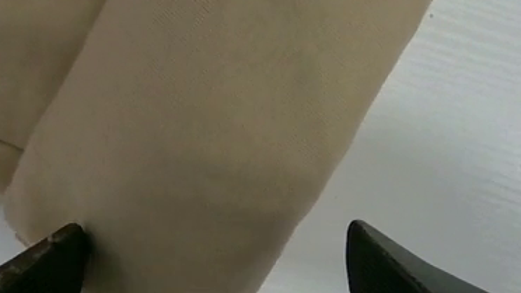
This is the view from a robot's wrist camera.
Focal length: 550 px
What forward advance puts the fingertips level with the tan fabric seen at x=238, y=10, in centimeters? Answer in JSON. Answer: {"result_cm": 4.2}
